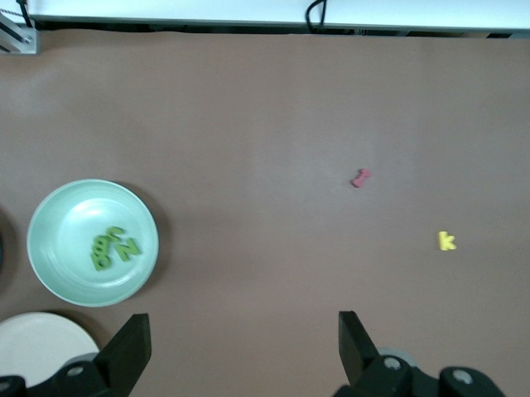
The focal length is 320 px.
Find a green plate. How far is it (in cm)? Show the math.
Position in the image: (79, 211)
Edges: (27, 243), (157, 243)
Apparent span = 157 - 27 = 130 px
Real span ≈ 19.8 cm
Depth = focal length * real span / apparent span = 320 * 19.8 / 130 = 48.7 cm
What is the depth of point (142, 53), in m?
0.525
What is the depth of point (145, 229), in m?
0.519
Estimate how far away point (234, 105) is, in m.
0.534
